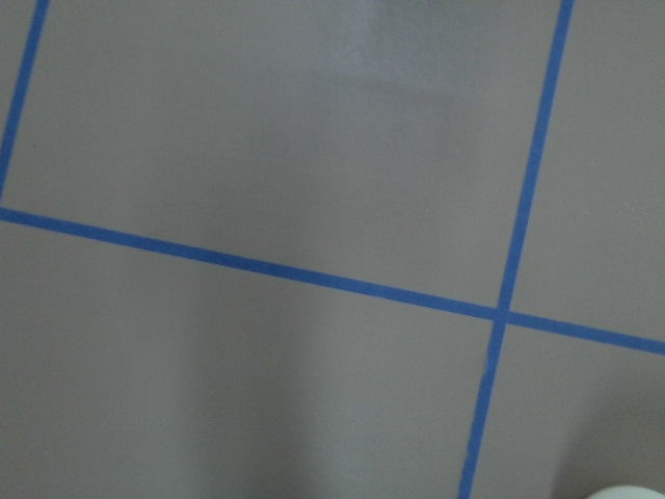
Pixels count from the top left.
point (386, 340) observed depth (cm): 37
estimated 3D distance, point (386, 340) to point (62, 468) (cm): 27
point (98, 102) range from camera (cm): 37
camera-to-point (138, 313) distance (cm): 37
